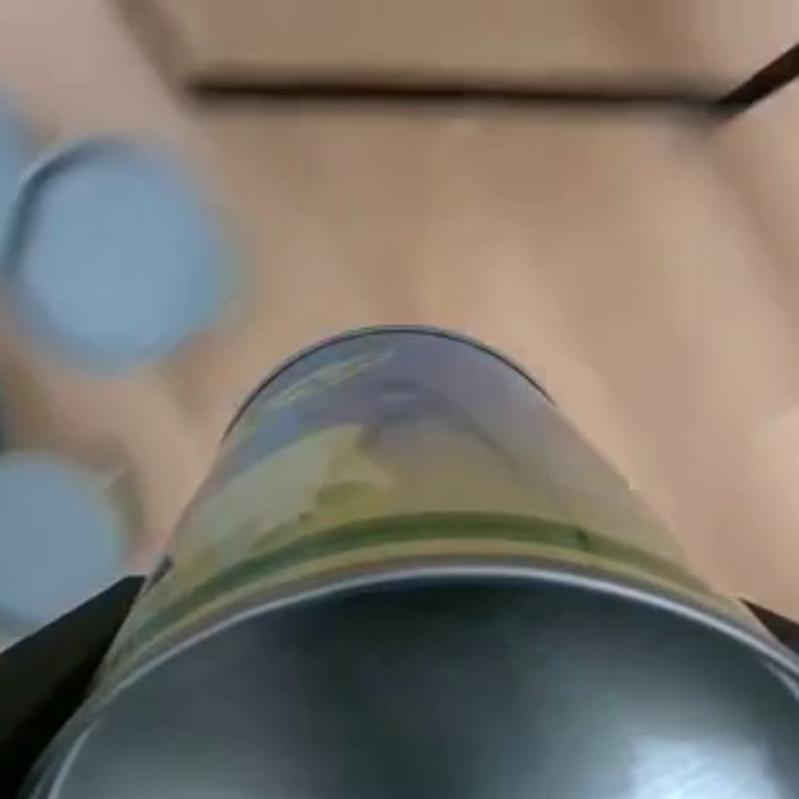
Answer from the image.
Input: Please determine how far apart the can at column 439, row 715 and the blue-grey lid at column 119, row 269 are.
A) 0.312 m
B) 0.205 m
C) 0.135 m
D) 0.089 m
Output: B
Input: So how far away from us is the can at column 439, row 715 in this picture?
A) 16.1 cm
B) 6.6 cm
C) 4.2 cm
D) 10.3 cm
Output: B
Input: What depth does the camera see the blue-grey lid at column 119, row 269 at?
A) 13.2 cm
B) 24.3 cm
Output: B
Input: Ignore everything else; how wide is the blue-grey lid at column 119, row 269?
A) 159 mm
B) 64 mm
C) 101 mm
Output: B
